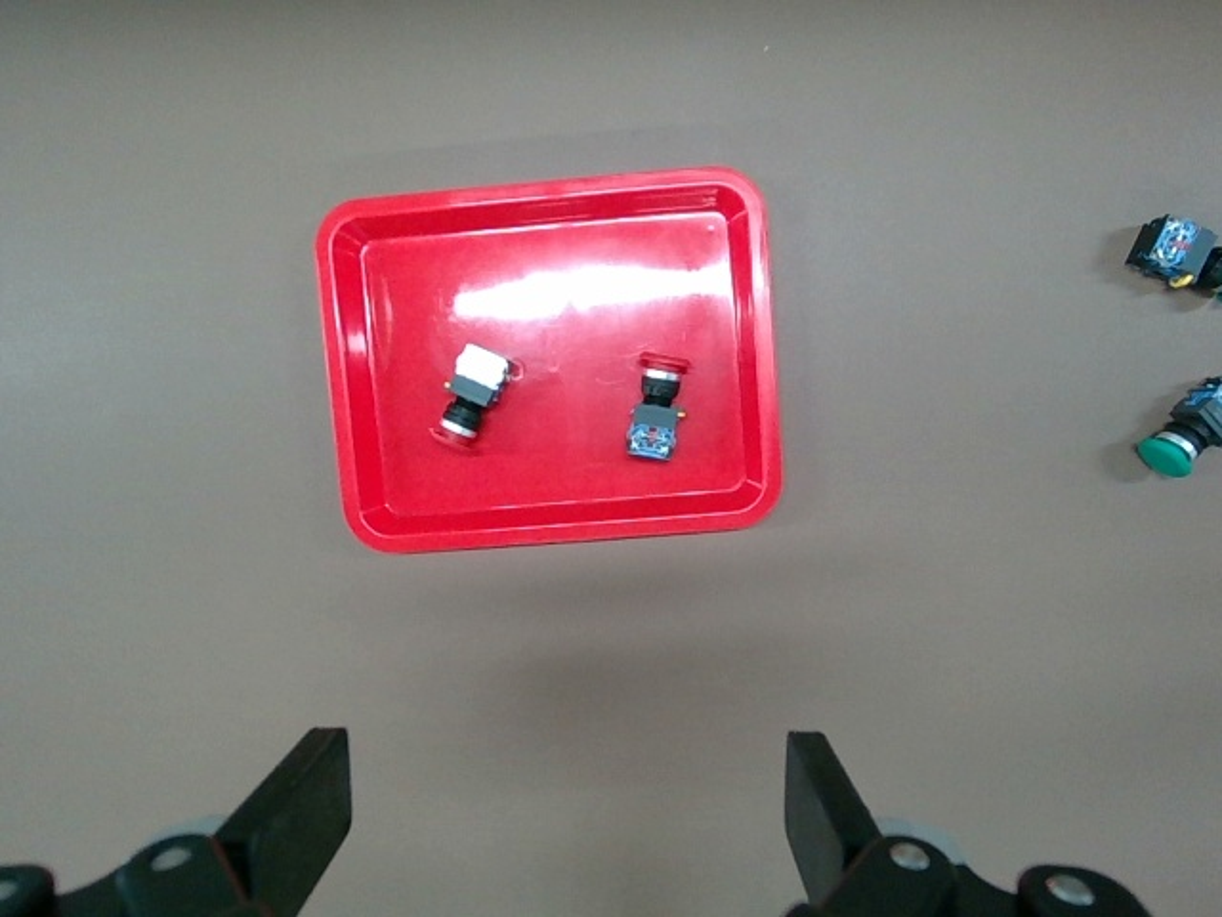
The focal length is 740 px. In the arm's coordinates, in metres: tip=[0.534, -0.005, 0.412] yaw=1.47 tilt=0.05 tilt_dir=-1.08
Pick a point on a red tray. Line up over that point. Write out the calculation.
Red tray: at (554, 520)
Where the gripper would land: (627, 484)
Offset right in the image ≈ -0.055 m
Offset up in the image ≈ -0.025 m
Image right, in the arm's axes = (cos(yaw), sin(yaw)) = (cos(1.47), sin(1.47)) = (0.101, 0.995)
Image up, in the arm's axes = (-sin(yaw), cos(yaw)) = (-0.995, 0.101)
Move = offset right × image right + offset up × image up = -0.055 × (0.101, 0.995) + (-0.025) × (-0.995, 0.101) = (0.019, -0.057) m
New position = tip + move = (0.534, -0.005) + (0.019, -0.057) = (0.553, -0.062) m
Length of the move = √(0.019² + (-0.057)²) = 0.060 m
Lined up to begin with (within 0.02 m)? 0.060 ≥ 0.02, so no
